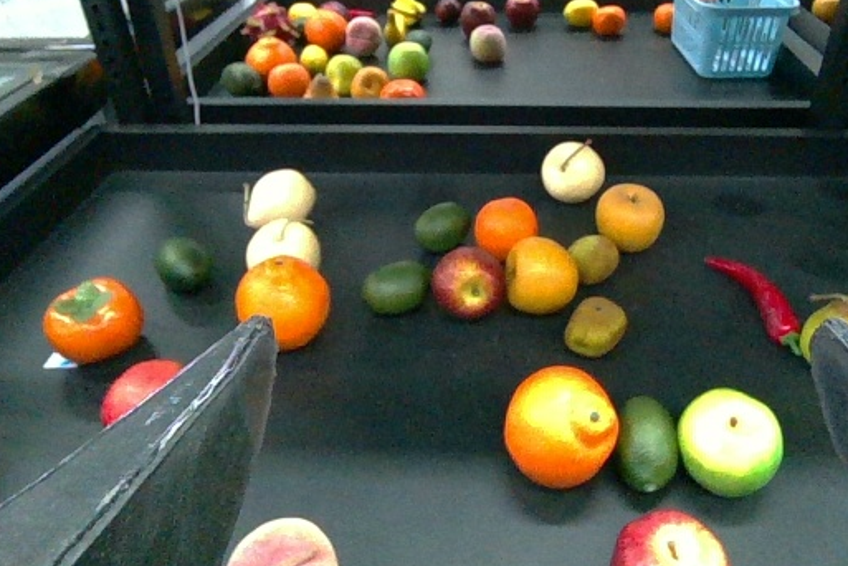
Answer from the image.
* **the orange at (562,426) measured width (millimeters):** 91
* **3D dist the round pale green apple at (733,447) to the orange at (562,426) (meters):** 0.14
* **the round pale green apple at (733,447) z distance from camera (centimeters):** 52
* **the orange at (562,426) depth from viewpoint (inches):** 20
